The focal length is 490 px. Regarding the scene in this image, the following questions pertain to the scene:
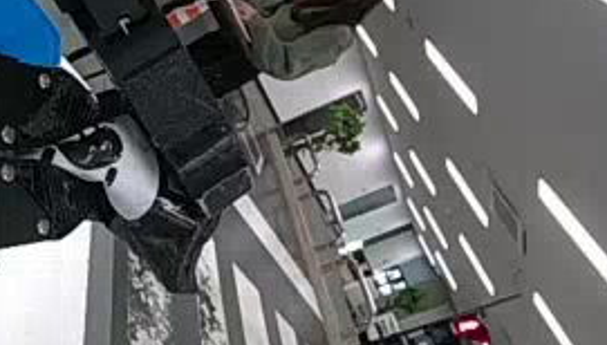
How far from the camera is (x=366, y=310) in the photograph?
7710 millimetres

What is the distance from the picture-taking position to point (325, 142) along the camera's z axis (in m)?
8.035

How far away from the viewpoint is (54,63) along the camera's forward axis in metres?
0.576

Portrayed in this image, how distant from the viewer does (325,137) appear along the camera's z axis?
8.033 meters

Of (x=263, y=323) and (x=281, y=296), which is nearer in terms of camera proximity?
(x=263, y=323)

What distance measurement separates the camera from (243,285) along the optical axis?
13.048 ft

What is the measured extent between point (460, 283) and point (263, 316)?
459.4 cm

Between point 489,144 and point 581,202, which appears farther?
point 489,144

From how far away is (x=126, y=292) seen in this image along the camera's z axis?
85.79 inches

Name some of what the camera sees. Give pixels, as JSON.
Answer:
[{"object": "black package", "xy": [175, 245]}]

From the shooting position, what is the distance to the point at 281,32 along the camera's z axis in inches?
78.53

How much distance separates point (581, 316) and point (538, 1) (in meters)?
2.926

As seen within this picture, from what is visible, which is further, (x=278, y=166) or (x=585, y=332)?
(x=278, y=166)

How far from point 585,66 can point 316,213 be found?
4954 mm

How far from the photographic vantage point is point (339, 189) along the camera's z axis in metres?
8.197

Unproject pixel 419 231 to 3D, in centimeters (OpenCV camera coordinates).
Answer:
(187.5, 96.4, 823.5)

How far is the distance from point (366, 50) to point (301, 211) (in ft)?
9.229

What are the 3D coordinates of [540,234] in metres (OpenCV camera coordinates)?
(2.267, 0.588, 4.944)
